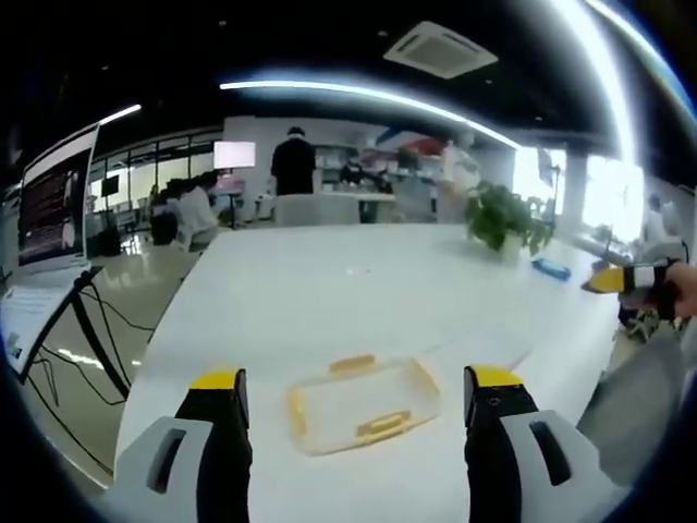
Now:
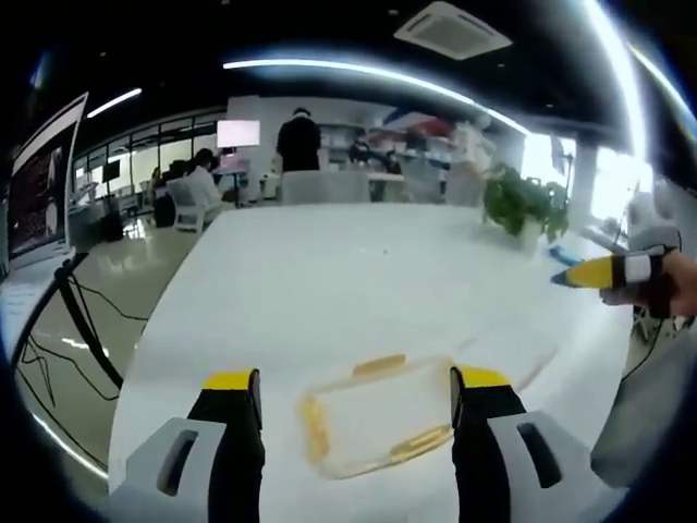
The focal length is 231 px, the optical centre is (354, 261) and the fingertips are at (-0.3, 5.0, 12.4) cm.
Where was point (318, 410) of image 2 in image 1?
[298, 399]
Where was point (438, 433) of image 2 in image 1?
[398, 418]
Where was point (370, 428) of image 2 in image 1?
[343, 414]
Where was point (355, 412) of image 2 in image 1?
[330, 401]
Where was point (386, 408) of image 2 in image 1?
[357, 398]
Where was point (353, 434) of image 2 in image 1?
[328, 418]
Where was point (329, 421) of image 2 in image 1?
[308, 407]
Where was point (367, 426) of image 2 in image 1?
[340, 412]
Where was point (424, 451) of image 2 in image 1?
[388, 435]
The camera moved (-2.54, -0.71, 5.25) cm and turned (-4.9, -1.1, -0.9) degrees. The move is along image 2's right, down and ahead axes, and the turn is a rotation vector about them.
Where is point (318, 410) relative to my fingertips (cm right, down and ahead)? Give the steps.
Match in image 1: (298, 399)
Lens distortion: large, but it has little effect on this depth
With the camera's turn undone = (298, 399) rotated by (4.9, 1.1, 0.9) degrees = (303, 372)
Shift in y = 372 − 410 = -38 px
Pixels from centre = 372 − 261 = 111 px
Depth = (focal length × move down − pixels from centre × move ahead) / shift = (231 × (-0.71) − 111 × 5.25) / (-38) = (-164.01 − 582.75) / (-38) = -746.76 / (-38) = 19.7 cm
Right of the camera ≈ -3.7 cm
Down from the camera ≈ 15.2 cm
Offset = (right, down, depth) − fingertips = (-3.7, 15.2, 19.7) − (-0.3, 5.0, 12.4) = (-3.4, 10.2, 7.3) cm
Would the fingertips close on that exact spot? no
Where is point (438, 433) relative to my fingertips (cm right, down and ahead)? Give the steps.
Match in image 1: (398, 418)
Lens distortion: too large to triangulate
Estimated depth ≈ 14.6 cm
Right of the camera ≈ 7.1 cm
Down from the camera ≈ 14.6 cm
Offset = (right, down, depth) − fingertips = (7.1, 14.6, 14.6) − (-0.3, 5.0, 12.4) = (7.4, 9.6, 2.2) cm
Would the fingertips close on that exact spot? no
